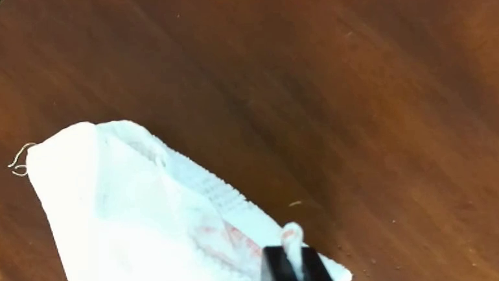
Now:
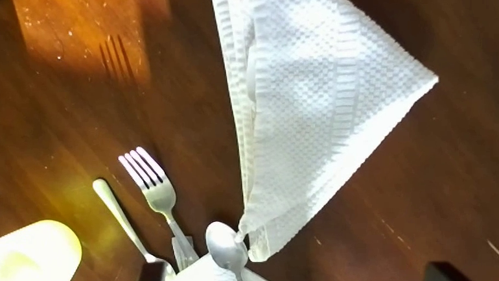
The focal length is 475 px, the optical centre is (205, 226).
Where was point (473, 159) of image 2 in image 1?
out of view
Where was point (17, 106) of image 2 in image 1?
out of view
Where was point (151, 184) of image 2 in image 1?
out of view
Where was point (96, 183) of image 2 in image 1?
out of view
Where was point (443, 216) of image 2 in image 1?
out of view
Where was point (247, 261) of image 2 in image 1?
out of view
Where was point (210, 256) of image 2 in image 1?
out of view
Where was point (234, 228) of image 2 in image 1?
out of view
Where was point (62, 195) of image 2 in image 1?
out of view
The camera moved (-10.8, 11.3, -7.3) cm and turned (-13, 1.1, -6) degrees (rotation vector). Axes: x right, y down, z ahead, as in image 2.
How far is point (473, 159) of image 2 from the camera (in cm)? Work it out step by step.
Same point in image 1: out of view, so can't triangulate
Depth ≈ 37.5 cm
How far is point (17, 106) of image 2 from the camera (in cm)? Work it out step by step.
Same point in image 1: out of view, so can't triangulate
Depth ≈ 41.6 cm
